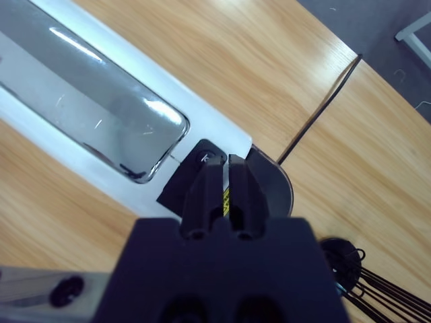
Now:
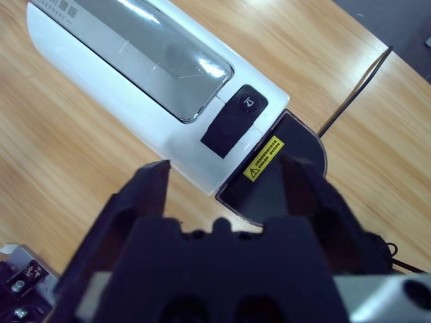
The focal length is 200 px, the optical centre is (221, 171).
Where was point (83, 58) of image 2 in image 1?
[17, 110]
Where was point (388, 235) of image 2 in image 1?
[357, 240]
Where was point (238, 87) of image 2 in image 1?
[194, 144]
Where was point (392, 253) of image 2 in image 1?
[361, 257]
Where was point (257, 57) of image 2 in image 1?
[227, 67]
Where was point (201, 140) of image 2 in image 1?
[157, 200]
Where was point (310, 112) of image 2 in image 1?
[281, 123]
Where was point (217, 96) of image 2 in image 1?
[171, 155]
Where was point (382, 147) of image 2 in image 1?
[351, 155]
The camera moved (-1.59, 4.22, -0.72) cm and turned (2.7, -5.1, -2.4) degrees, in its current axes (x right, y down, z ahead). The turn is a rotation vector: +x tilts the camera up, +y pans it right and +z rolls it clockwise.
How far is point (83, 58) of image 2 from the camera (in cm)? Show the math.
Match in image 1: (17, 110)
Lens distortion: too large to triangulate
Estimated depth ≈ 13.5 cm
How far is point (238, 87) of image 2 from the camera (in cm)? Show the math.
Match in image 1: (194, 144)
Lens distortion: small
Without the rotation = (194, 144) rotated by (-2.7, 5.1, 2.4) degrees = (213, 153)
Disparity in y = 153 − 87 = 66 px
Pixels from centre = 153 − 171 = -18 px
Depth = (focal length × move down − pixels from centre × move ahead) ÷ disparity = (200 × 4.22 − (-18) × (-0.72)) ÷ 66 = (844 − 12.96) ÷ 66 = 831.04 ÷ 66 = 12.6 cm
